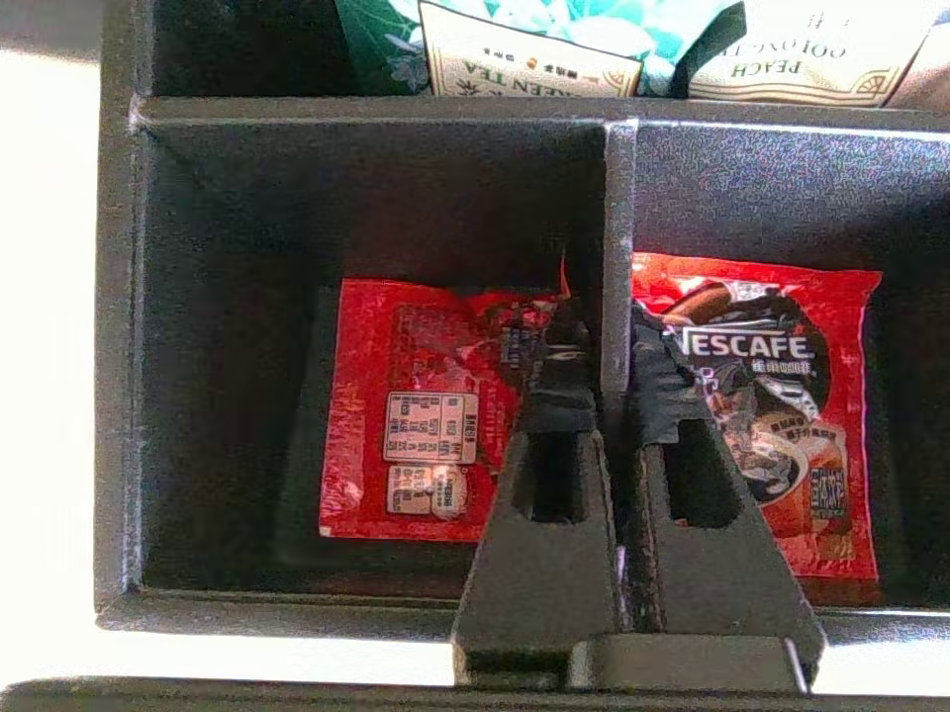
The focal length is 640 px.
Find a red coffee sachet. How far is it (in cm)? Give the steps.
Position in the image: (402, 405)
Opposite edges: (422, 539), (449, 290)
Size in the image = √((449 - 422)² + (539 - 290)²) = 250 px
Actual size ≈ 7.4 cm
Distance from the camera = focal length · actual size / size in the image = 640 · 7.4 / 250 = 18.9 cm
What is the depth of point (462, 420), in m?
0.189
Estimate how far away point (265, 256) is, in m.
0.173
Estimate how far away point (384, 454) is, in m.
0.185
